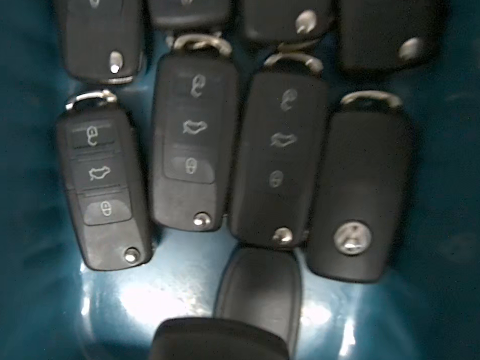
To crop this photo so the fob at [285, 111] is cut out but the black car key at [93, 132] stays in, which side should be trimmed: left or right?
right
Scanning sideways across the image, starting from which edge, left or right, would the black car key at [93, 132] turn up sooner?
left
